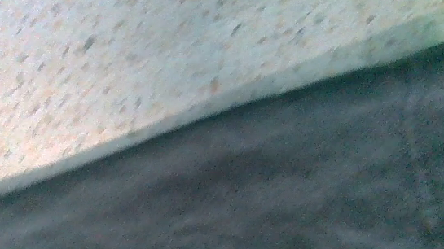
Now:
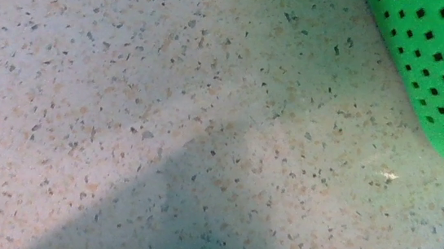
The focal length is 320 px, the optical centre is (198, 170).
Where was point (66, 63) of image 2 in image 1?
out of view
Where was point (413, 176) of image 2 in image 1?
out of view
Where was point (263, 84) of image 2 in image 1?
out of view
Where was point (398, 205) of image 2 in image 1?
out of view
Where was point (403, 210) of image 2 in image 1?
out of view
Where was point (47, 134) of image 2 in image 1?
out of view
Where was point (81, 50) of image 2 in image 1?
out of view
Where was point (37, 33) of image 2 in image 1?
out of view
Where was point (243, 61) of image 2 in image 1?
out of view
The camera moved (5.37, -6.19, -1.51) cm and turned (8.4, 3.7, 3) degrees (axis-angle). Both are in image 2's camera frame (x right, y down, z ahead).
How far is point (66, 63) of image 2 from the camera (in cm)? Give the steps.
Same point in image 1: out of view, so can't triangulate
Estimated depth ≈ 15.0 cm
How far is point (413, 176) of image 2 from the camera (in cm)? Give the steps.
Same point in image 1: out of view, so can't triangulate
Estimated depth ≈ 14.5 cm
